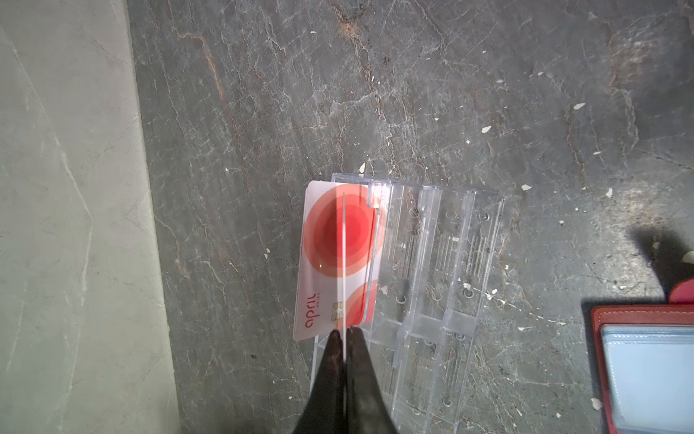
1. Work out whether the point at 166,336 or the red-orange circle at pixel 322,262 is the more distant one.
the point at 166,336
2. Tell me which of the point at 113,108 and the point at 546,255 is more distant from the lens.
the point at 113,108
3. what depth is the point at 352,295 at
(Unit: meters)
approximately 0.156 m
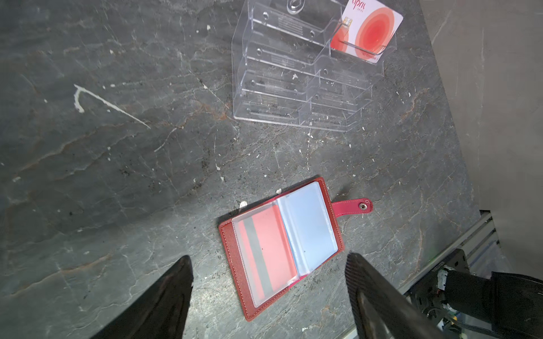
4. Work out whether the point at 363,282 or the point at 258,264 is the more distant one.
the point at 258,264
5. Tell me which of the pale hooked scratch at pixel 108,103 and the point at 262,316 is more distant from the lens.
the point at 262,316
6. what depth is the point at 350,152 at
(Unit: meters)
approximately 0.322 m
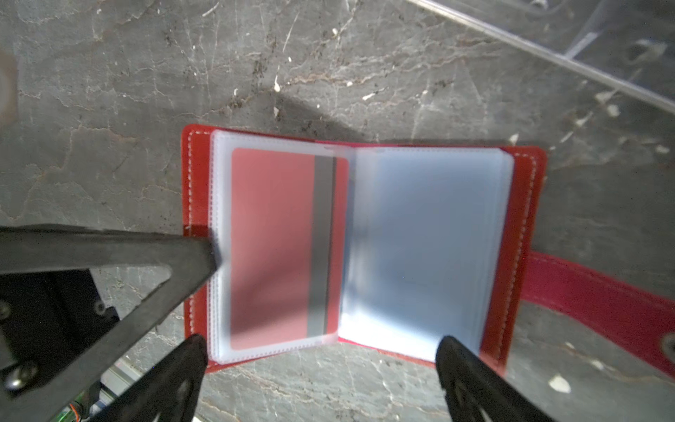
7. Work out whether the stone floor at pixel 109,109 or the credit card at pixel 273,248 is the more distant one.
the stone floor
8. what depth is the card holder at pixel 526,219 at
(Unit: meters)
approximately 0.099 m
